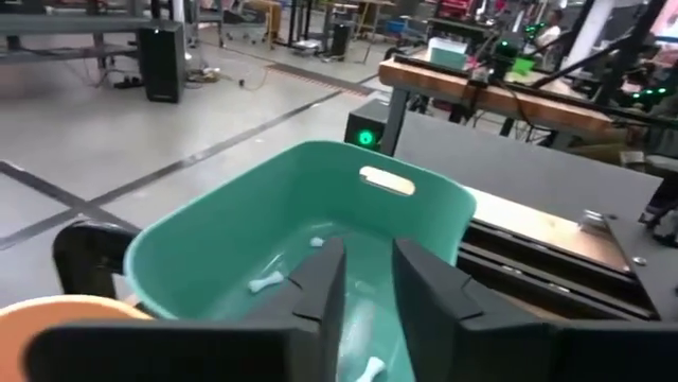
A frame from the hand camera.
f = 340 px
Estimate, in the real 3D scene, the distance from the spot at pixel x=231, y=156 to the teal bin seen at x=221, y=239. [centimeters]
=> about 212.5cm
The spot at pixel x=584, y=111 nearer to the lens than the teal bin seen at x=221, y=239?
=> no
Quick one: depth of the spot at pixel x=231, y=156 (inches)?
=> about 87.3in
